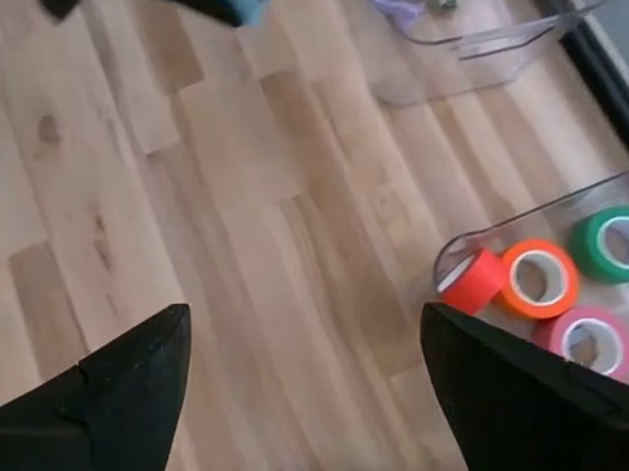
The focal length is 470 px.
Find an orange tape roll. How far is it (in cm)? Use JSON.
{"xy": [534, 252], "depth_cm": 36.4}
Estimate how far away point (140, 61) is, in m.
0.44
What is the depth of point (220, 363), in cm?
37.8
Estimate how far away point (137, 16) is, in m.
0.45
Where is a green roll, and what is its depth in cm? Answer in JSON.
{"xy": [626, 221], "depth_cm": 36.8}
